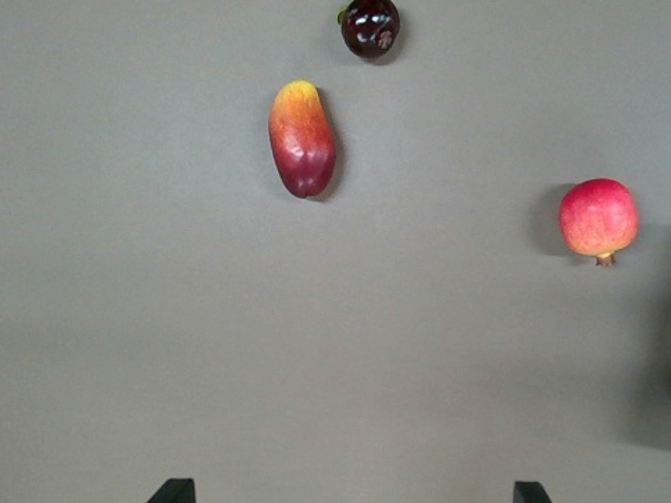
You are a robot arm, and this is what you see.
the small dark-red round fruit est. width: 2.2 inches.
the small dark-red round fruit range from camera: 21.0 inches.
